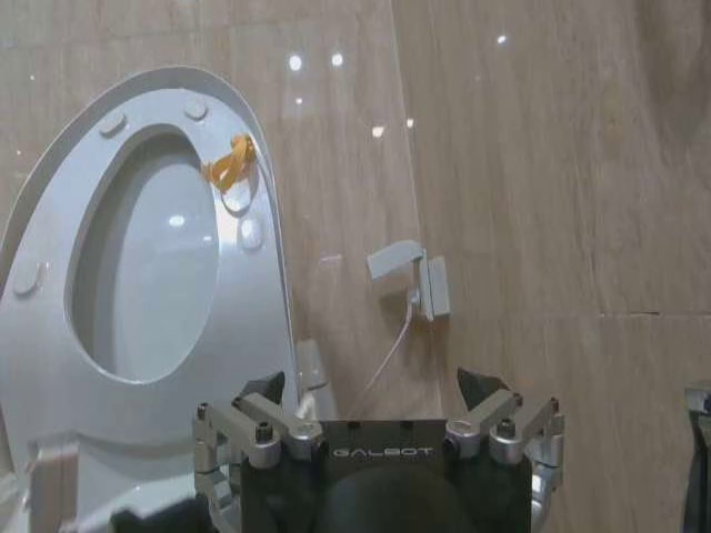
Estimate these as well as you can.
Please report the distance between the lens and pixel (81, 89). A rough figure will do. Answer: Around 82 centimetres
Okay, pixel (80, 68) versus pixel (572, 252): which one's closer to the camera? Answer: Pixel (572, 252)
Compared with pixel (562, 174), is pixel (652, 153) farther from the camera? Answer: No
What's the camera's distance to pixel (684, 274)? A rough figure will do. Answer: Around 23 centimetres
